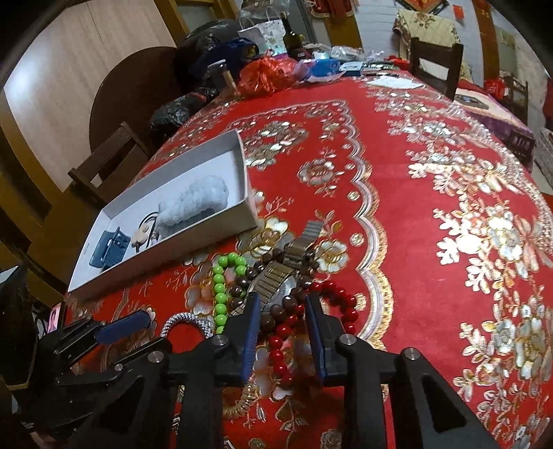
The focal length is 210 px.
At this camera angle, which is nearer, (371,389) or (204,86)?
(371,389)

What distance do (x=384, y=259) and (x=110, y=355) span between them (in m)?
0.293

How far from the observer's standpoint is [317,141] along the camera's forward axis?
0.275 metres

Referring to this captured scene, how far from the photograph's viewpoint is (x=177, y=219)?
19.5 cm

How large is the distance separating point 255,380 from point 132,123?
130.9cm

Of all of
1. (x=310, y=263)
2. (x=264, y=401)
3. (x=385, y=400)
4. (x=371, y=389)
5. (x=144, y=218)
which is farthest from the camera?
(x=144, y=218)

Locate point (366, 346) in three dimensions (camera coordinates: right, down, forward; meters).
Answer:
(0.034, 0.038, 0.070)

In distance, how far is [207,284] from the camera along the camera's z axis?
182 mm

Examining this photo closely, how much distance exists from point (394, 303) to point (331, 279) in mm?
49

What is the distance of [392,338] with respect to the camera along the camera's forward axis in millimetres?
112

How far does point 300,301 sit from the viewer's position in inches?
5.42

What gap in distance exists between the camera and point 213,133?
44.1 centimetres

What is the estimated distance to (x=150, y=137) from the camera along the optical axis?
2.528ft

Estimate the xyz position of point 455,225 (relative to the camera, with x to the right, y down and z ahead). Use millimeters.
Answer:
(156, -18, 139)

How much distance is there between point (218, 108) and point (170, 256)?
2.172ft

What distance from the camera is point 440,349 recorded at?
0.095 metres

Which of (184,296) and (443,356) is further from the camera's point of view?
(184,296)

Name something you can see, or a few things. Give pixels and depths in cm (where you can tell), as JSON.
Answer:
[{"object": "phone", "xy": [57, 316]}, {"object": "red bead bracelet", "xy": [307, 325]}, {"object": "watch", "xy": [276, 280], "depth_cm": 14.7}, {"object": "bottle", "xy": [292, 37]}, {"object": "white tray", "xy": [207, 238], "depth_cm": 19.8}]
